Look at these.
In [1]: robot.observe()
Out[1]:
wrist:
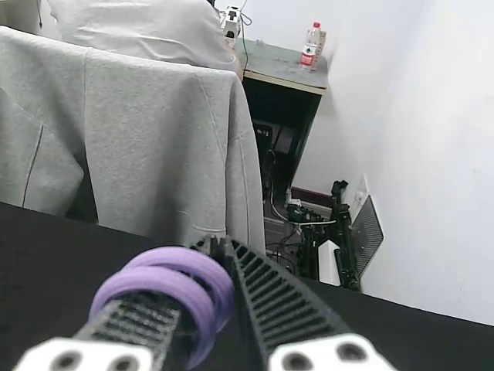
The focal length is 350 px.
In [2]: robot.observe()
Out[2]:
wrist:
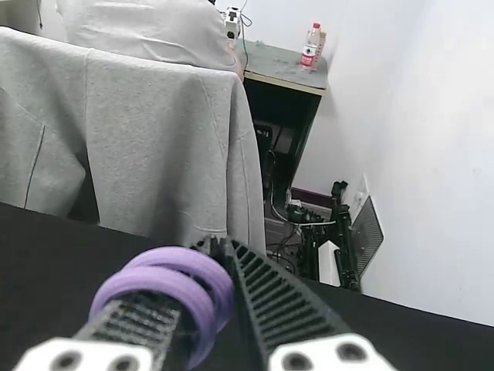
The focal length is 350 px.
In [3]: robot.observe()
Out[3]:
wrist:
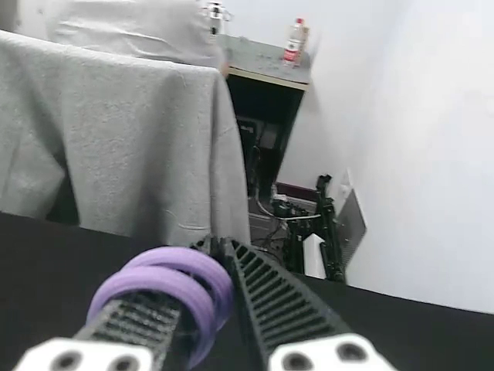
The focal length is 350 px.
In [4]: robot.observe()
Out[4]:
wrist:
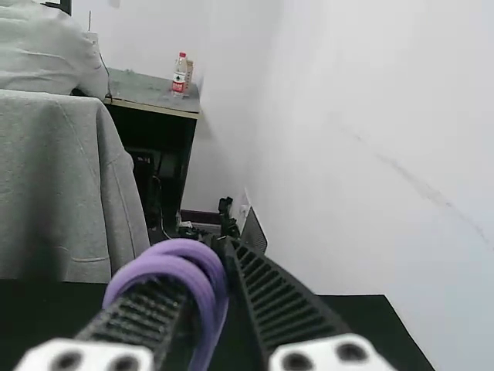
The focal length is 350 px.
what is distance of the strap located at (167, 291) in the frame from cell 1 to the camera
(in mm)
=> 93 millimetres
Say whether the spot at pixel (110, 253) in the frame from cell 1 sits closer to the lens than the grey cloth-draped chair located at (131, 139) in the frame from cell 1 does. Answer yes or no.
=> Yes
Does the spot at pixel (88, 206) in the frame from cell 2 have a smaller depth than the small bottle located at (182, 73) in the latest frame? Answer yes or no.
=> Yes
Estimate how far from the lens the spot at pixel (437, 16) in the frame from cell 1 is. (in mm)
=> 1224 millimetres
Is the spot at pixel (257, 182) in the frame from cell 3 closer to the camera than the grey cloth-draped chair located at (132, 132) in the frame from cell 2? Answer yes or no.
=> No
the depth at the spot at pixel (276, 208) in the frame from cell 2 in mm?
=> 1769 millimetres
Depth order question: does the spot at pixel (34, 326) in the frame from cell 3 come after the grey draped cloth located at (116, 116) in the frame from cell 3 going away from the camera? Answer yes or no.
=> No
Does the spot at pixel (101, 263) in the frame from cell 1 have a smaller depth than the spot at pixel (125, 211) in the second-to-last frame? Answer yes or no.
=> Yes
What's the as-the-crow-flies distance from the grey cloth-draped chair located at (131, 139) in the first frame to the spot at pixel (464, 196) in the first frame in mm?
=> 773 millimetres
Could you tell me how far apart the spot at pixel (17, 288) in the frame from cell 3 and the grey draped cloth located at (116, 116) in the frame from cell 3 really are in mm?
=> 298 millimetres
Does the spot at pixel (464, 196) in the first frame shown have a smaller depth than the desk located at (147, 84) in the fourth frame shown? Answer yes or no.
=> Yes
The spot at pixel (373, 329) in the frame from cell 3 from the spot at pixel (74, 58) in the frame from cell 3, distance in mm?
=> 616 millimetres
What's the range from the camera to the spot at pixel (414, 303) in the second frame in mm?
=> 923 millimetres
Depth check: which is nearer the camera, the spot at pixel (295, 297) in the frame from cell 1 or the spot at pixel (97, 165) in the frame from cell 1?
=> The spot at pixel (295, 297) in the frame from cell 1
